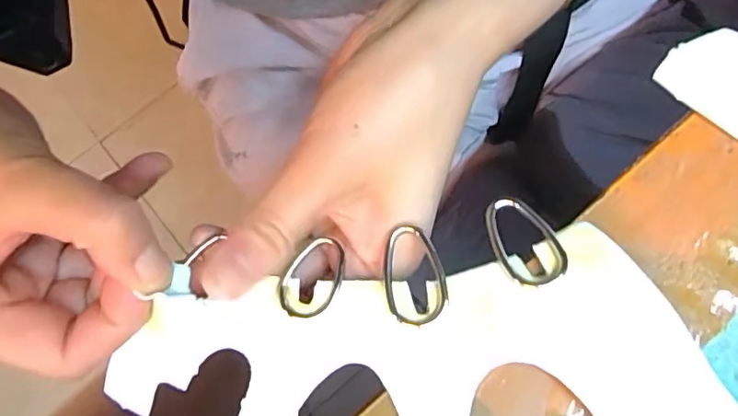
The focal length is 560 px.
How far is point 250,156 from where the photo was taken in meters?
0.403

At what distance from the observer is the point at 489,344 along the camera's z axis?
171 mm

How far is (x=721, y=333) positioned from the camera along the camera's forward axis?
6.92 inches

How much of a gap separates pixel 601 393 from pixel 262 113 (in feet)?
0.941

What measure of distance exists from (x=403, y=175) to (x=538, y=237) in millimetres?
49

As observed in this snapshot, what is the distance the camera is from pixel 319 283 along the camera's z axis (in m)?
0.181

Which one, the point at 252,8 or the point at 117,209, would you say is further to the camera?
the point at 252,8

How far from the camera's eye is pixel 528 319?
17.4 centimetres

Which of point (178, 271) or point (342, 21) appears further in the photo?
point (342, 21)

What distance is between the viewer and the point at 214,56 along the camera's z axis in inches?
15.16

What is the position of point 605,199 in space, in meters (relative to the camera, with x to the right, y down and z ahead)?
(0.079, -0.003, 0.185)

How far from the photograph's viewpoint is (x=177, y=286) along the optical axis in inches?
7.08

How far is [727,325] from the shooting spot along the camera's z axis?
6.93 inches

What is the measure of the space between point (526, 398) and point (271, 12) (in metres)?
0.271

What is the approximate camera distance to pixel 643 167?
188 millimetres

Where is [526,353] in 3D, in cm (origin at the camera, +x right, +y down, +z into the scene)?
(4.8, 4.5, 17.1)

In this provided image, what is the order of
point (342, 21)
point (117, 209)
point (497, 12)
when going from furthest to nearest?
1. point (342, 21)
2. point (497, 12)
3. point (117, 209)

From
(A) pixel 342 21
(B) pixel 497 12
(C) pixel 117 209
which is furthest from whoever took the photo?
(A) pixel 342 21

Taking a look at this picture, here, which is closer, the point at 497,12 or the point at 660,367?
the point at 660,367

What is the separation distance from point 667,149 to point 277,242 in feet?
0.443

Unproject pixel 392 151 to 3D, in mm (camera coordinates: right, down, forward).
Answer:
(7, -18, 176)

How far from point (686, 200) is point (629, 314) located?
47mm
